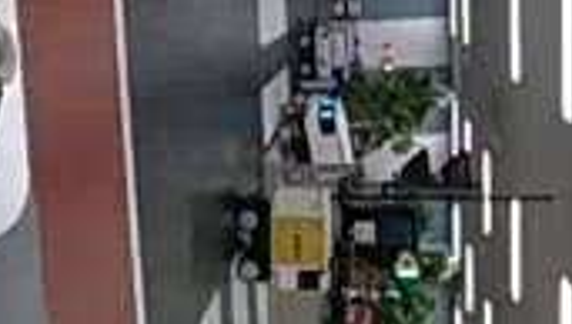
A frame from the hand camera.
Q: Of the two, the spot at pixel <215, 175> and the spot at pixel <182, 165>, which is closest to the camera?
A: The spot at pixel <182, 165>
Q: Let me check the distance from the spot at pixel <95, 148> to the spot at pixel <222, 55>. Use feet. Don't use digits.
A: Eight feet
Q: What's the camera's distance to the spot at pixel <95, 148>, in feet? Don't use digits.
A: Ten feet
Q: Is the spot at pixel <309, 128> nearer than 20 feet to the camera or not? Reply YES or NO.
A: NO
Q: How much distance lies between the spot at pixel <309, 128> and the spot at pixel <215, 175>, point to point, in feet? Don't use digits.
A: Nine feet
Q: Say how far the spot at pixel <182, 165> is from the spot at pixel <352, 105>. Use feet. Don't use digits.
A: Eighteen feet
